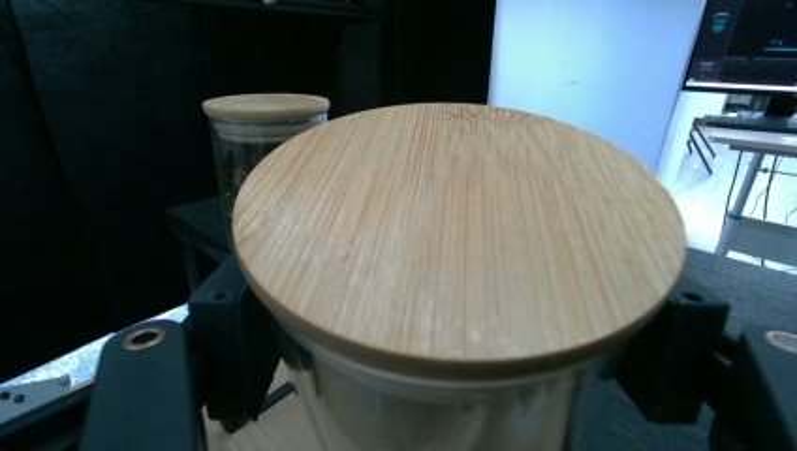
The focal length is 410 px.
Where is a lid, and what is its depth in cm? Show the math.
Location: (250, 108)
Edge pixels: (203, 108), (328, 108)
Apparent size = 328 − 203 = 125 px
Actual size ≈ 6.3 cm
Distance from the camera = focal length × actual size / apparent size = 410 × 6.3 / 125 = 20.7 cm
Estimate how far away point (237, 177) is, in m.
0.221
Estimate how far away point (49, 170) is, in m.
0.935
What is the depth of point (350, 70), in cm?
149.0
